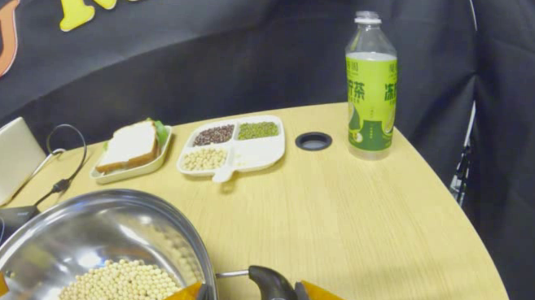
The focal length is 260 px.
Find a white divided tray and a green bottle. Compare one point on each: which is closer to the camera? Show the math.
White divided tray: at (258, 153), depth ≈ 36.0 cm
Green bottle: at (370, 51), depth ≈ 23.2 cm
Compare the depths: 23.2 < 36.0
Answer: green bottle
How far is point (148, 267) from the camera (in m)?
0.233
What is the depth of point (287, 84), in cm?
58.6
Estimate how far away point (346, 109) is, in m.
0.458
